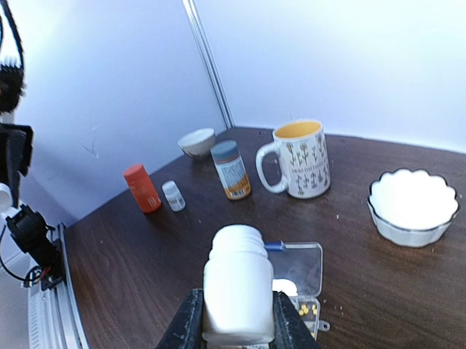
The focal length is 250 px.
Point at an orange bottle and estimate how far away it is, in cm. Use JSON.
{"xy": [140, 183], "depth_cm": 51.3}
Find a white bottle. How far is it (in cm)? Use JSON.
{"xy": [238, 270], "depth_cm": 8.6}
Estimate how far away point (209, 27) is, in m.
0.795
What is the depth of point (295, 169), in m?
0.400
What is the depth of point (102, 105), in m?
0.671
